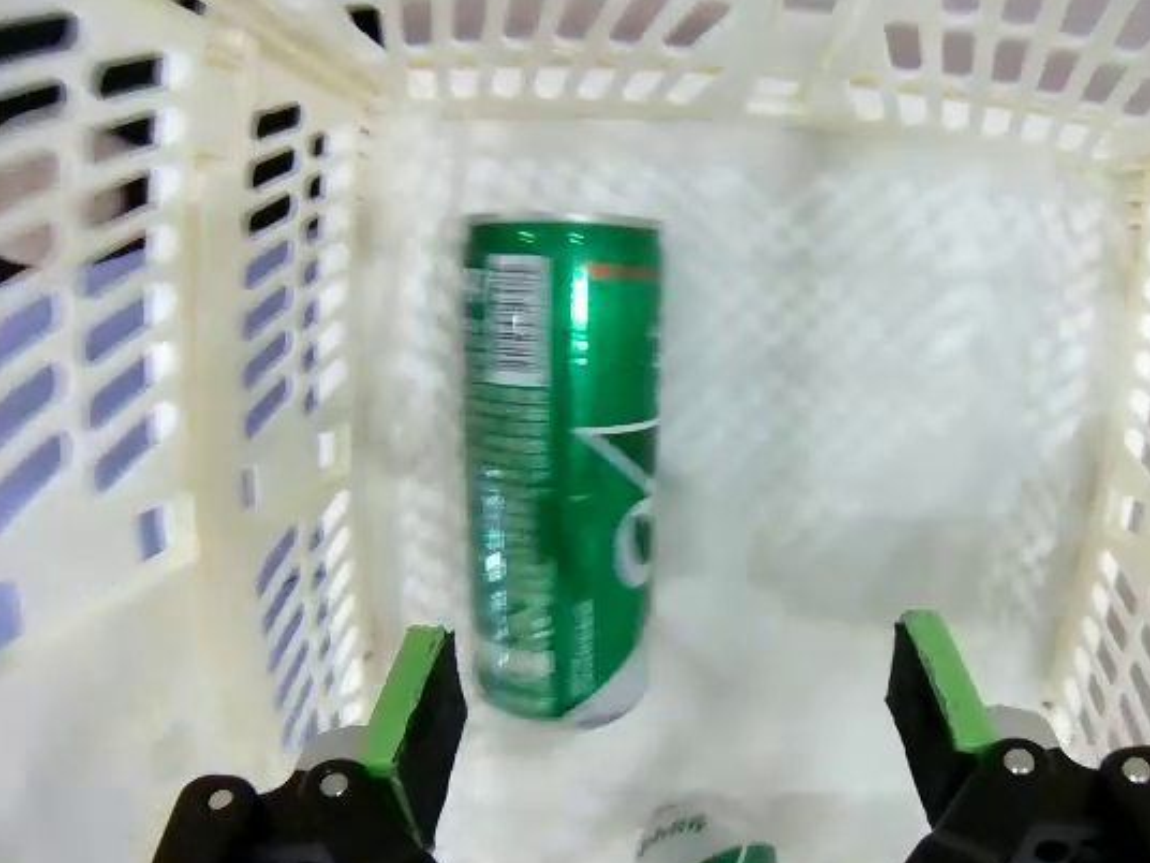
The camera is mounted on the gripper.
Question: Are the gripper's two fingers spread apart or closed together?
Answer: Spread apart

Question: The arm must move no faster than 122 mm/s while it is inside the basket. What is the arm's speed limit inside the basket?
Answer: 122 mm/s

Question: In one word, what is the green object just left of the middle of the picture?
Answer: Can

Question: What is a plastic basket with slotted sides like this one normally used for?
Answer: Holding and carrying items

Question: Does the green can at (561, 462) stretch wider than 1 inch?
Answer: yes

